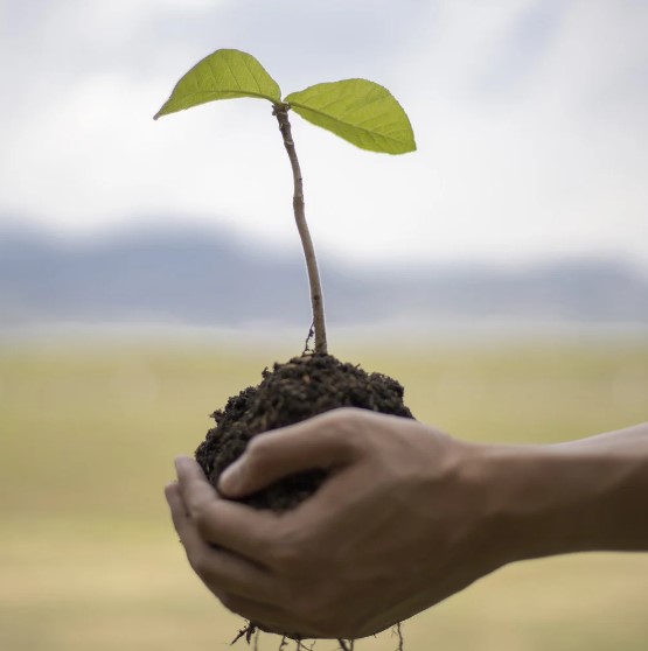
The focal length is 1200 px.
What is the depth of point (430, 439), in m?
0.423
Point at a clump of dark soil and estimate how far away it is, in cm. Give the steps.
Location: (292, 407)
Edges: (203, 468), (383, 375)
Span in the image = sqrt((383 - 203)^2 + (468 - 375)^2) = 203 px
Physical span ≈ 7.9 cm
Depth = focal length * physical span / span in the image = 1200 * 7.9 / 203 = 46.7 cm
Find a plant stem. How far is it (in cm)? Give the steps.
Location: (302, 228)
Edges: (281, 104), (324, 354)
Span in the image = sqrt((324 - 281)^2 + (354 - 104)^2) = 254 px
Physical span ≈ 11.0 cm
Depth = focal length * physical span / span in the image = 1200 * 11.0 / 254 = 52.0 cm
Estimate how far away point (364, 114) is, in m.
0.529
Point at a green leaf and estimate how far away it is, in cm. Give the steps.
Location: (357, 114)
Edges: (293, 92), (413, 135)
Span in the image = sqrt((413 - 293)^2 + (135 - 92)^2) = 127 px
Physical span ≈ 5.6 cm
Depth = focal length * physical span / span in the image = 1200 * 5.6 / 127 = 52.9 cm
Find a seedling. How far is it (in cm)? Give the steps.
Location: (315, 106)
Edges: (227, 50), (327, 349)
Span in the image = sqrt((327 - 227)^2 + (349 - 50)^2) = 315 px
Physical span ≈ 13.8 cm
Depth = focal length * physical span / span in the image = 1200 * 13.8 / 315 = 52.6 cm
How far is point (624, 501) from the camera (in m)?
0.444
